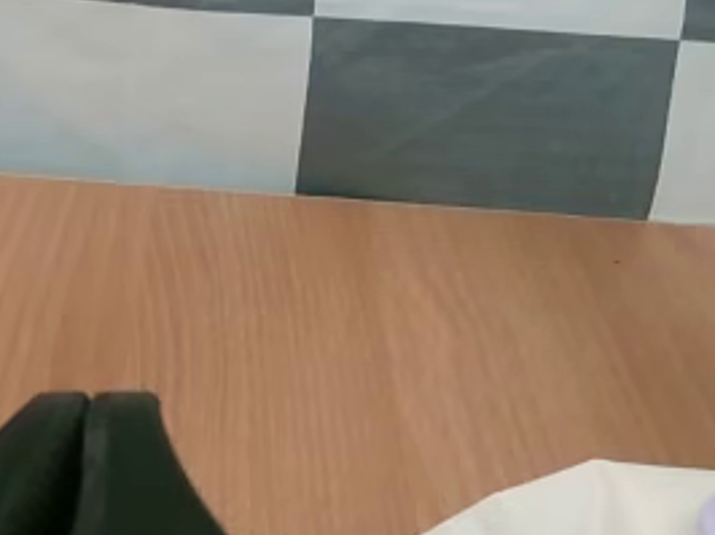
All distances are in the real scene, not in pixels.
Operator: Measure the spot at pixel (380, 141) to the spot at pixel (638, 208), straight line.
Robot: Approximately 11.9 centimeters
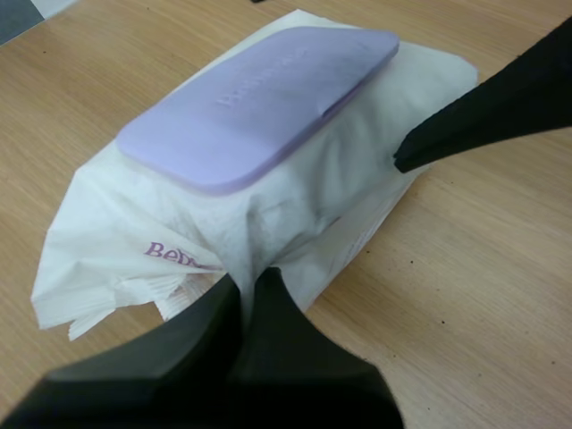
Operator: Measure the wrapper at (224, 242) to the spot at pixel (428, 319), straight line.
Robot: Approximately 11.9 centimeters
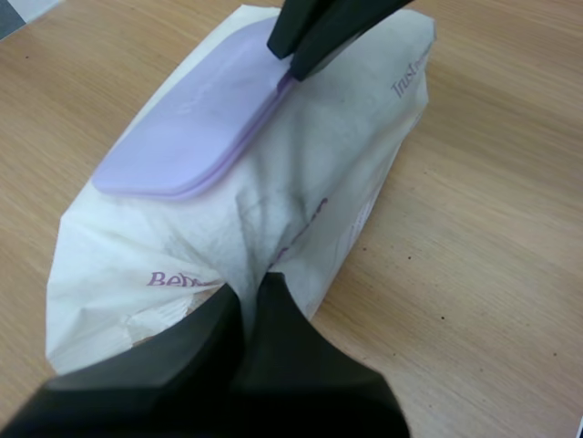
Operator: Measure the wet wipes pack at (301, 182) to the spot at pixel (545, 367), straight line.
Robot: Approximately 14.5 centimeters
